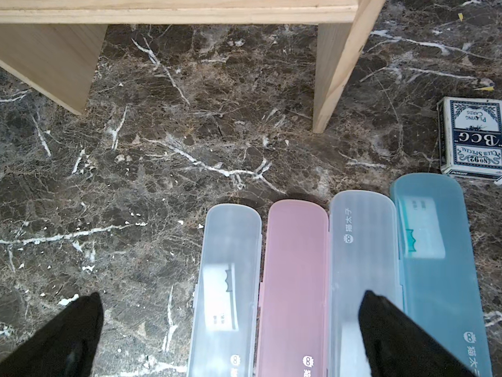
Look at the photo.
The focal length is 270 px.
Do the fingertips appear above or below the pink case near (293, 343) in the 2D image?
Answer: In the 2D image, the fingertips are above the pink case near (293, 343).
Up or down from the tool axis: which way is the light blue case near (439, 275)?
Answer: You'd move down.
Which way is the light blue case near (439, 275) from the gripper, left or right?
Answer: Right.
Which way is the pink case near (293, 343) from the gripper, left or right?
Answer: Right.
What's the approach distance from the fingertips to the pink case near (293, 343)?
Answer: 120 mm from the fingertips.
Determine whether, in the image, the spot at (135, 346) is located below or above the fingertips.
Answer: The spot at (135, 346) appears below the fingertips in the image.
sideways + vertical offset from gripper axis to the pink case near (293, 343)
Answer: Move the gripper 73 mm right and 227 mm down.
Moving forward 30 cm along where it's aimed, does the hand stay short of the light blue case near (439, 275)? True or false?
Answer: false
